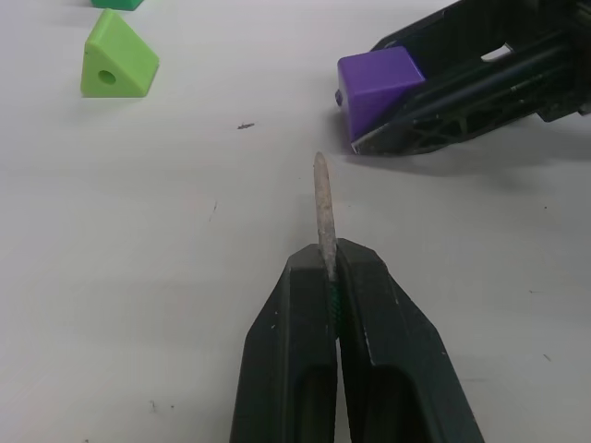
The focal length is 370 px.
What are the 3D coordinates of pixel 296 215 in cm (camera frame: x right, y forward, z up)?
(0.0, 13.2, 0.2)

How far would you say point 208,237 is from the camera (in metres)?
0.13

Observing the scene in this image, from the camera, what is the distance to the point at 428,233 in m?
0.13

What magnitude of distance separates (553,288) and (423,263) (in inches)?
1.62

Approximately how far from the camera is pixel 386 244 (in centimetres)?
12.5

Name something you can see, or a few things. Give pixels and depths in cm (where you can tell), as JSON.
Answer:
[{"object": "light green block", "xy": [115, 60], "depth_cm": 16.4}, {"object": "dark green block", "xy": [119, 5]}]

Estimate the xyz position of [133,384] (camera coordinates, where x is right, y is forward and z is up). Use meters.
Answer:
(-0.045, 0.099, -0.045)

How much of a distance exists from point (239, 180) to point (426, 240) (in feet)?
0.24

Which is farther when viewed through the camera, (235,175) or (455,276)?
(235,175)

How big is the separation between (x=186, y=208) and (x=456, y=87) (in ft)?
0.34

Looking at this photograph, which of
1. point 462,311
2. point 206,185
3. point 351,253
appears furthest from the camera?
point 206,185

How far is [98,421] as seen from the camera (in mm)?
94

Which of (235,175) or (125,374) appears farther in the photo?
(235,175)

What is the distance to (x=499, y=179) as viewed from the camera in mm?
142

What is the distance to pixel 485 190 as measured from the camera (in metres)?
0.14

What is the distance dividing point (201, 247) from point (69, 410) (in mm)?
58

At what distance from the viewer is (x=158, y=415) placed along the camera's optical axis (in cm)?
9.4

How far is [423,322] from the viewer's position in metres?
0.07
